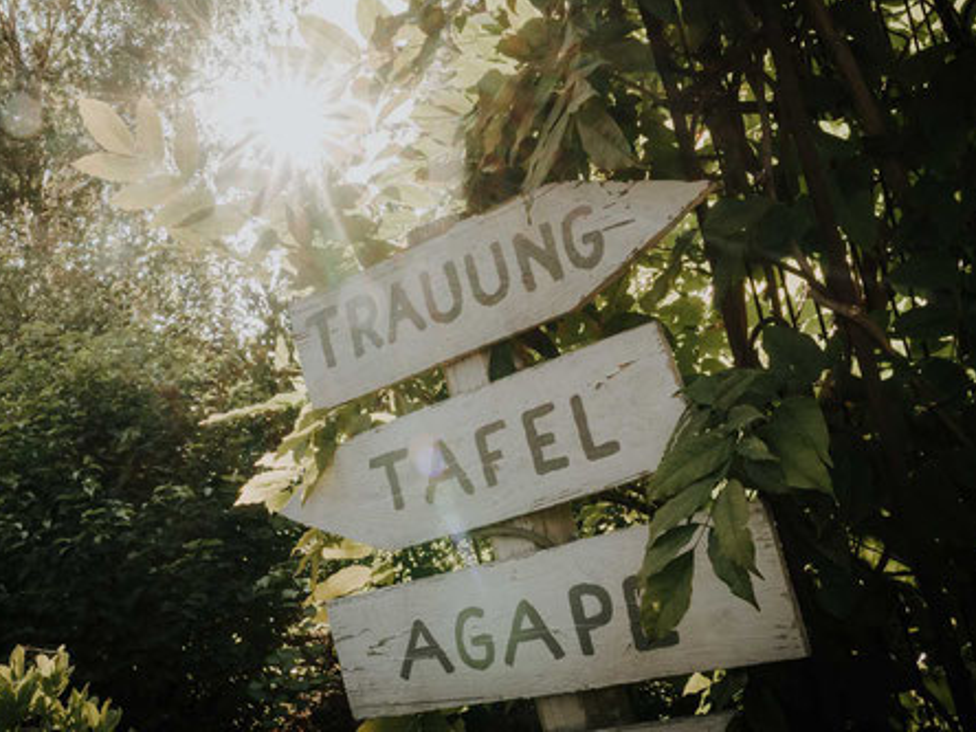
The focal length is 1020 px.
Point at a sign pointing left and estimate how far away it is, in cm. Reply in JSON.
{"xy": [506, 447], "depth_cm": 120.1}
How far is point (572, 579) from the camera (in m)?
1.148
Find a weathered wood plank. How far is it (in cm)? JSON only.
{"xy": [550, 629], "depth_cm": 115.0}
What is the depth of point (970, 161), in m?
0.937
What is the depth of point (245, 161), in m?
1.185
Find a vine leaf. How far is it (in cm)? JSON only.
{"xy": [801, 445], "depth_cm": 85.0}
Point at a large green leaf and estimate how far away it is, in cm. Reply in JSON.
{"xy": [667, 596], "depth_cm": 84.8}
